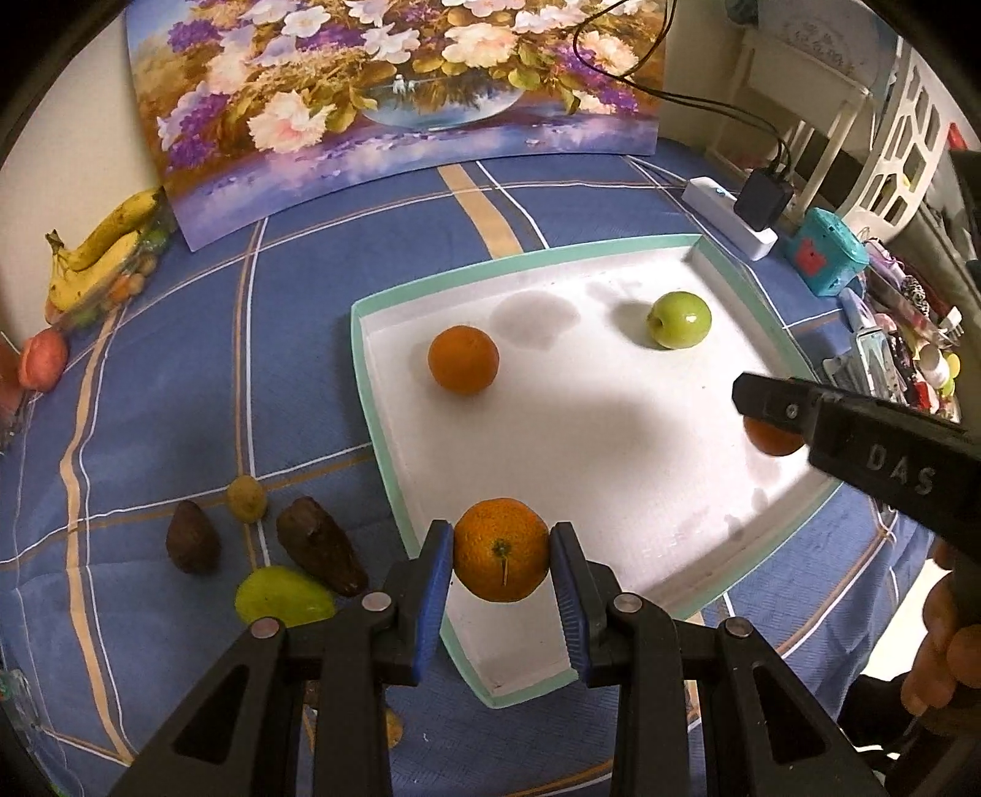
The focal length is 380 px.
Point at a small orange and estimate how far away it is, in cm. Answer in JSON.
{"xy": [465, 358], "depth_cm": 19.2}
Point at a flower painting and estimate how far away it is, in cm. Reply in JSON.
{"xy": [305, 133], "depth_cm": 24.4}
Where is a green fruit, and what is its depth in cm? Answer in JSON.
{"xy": [281, 593], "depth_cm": 14.0}
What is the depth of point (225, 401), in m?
0.21
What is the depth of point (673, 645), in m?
0.06
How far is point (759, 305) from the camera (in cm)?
23.4
